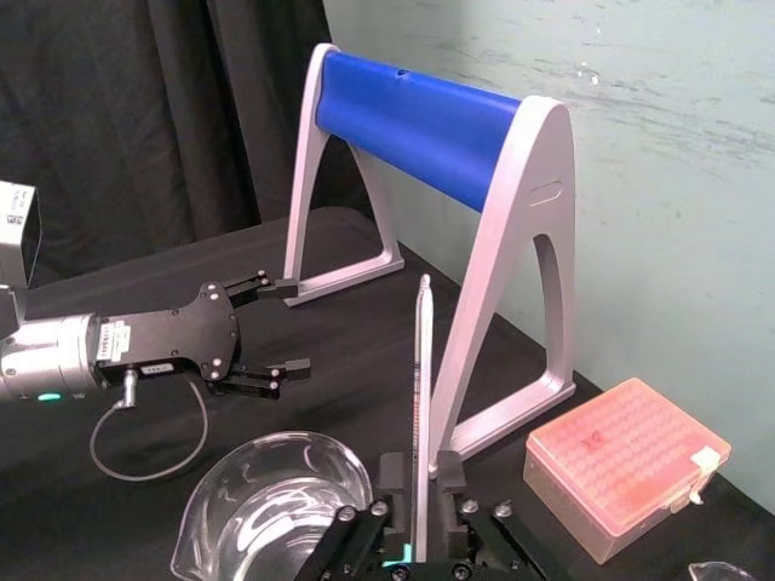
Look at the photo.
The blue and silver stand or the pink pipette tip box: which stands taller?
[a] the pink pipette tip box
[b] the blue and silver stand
[b]
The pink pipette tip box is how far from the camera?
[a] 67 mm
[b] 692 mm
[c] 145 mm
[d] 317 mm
[d]
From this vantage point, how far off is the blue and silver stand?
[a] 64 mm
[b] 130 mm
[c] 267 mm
[c]
